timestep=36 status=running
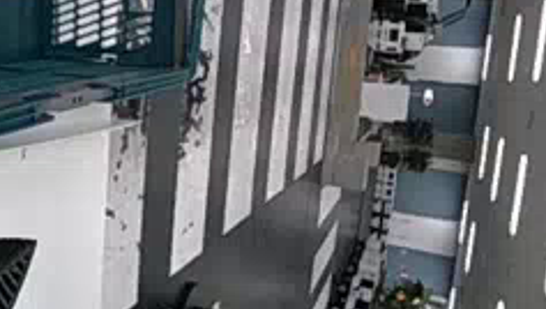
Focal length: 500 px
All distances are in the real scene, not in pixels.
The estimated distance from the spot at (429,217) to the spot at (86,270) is 15.58m.
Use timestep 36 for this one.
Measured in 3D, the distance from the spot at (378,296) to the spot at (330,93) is 6.28m.
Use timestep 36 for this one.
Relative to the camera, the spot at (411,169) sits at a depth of 15.09m.
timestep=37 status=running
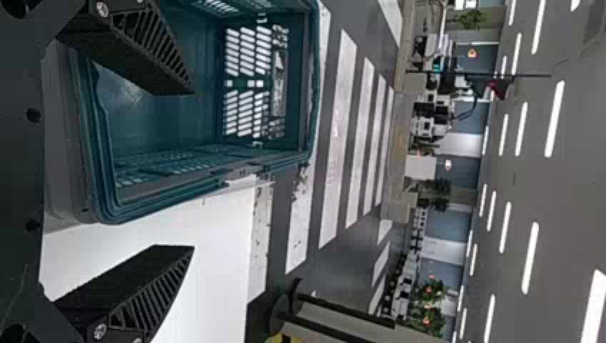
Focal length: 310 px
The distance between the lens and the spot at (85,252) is 0.32m.
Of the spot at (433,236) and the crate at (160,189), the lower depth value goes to the crate at (160,189).
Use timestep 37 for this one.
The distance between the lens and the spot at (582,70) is 4.37m.
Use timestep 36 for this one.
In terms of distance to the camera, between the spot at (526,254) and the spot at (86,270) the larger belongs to the spot at (526,254).
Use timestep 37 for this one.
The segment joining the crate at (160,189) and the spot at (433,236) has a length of 15.94m.
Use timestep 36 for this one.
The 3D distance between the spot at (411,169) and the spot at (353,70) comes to 8.38m.
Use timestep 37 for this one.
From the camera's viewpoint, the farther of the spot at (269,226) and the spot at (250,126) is the spot at (269,226).
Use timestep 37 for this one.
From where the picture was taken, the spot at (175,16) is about 0.39m away.
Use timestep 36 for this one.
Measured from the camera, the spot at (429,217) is 15.33m away.
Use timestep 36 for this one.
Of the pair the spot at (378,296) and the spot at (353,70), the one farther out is the spot at (378,296).
